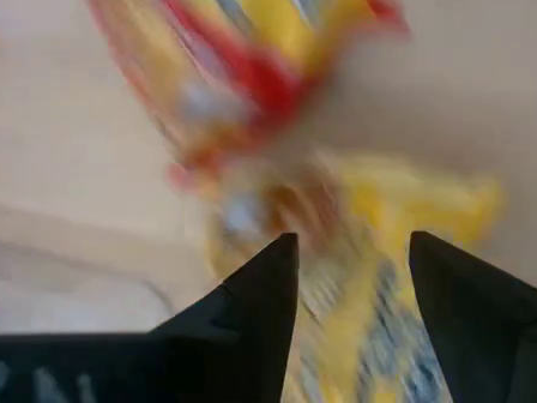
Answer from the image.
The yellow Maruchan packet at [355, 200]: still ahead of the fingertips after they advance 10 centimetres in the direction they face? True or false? false
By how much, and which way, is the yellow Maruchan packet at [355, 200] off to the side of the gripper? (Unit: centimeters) 0.7 to the right
